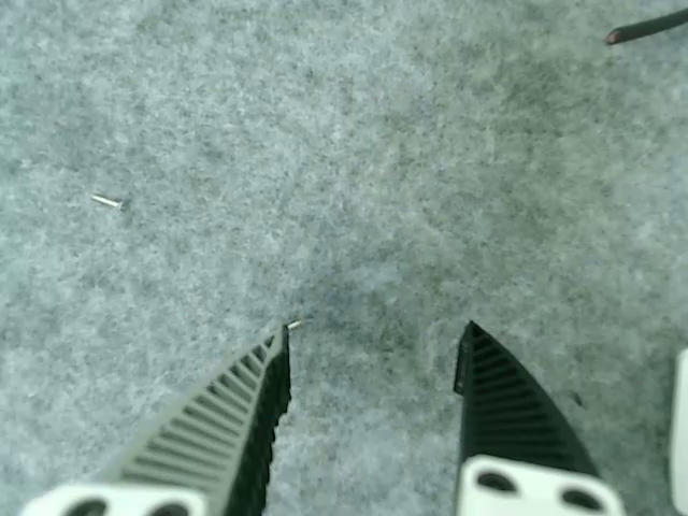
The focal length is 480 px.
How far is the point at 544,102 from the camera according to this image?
0.121 meters

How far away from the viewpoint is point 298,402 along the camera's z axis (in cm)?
12.6

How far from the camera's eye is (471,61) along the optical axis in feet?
0.391

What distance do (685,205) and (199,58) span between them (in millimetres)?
128

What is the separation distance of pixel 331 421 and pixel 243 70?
9.1 centimetres

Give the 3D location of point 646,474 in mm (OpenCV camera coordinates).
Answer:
(86, 60, 136)

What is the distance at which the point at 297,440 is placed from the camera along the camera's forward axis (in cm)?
12.6

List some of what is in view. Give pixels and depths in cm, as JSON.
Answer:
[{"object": "dark lead", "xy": [644, 29], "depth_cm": 11.9}]

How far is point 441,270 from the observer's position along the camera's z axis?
0.125 m

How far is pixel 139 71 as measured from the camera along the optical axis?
4.64 inches

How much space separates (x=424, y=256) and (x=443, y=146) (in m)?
0.028

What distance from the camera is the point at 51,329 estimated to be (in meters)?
0.123

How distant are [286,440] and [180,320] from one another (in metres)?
0.041

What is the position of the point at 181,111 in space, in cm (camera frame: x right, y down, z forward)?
(-3.9, -3.6, 11.9)

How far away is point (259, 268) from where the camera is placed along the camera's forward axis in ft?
0.403
